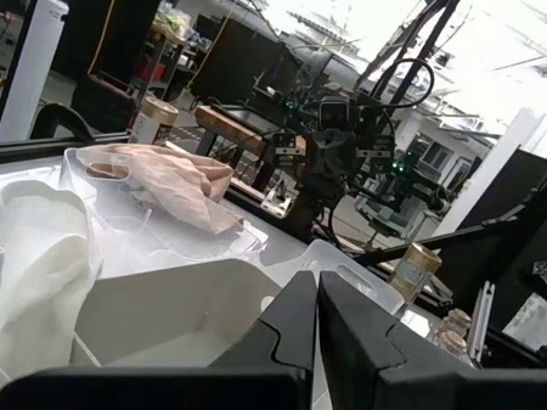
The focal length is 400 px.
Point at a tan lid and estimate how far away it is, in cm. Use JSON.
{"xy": [154, 108], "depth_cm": 64.0}
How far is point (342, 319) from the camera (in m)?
0.077
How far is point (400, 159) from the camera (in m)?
2.212
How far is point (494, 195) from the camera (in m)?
3.239
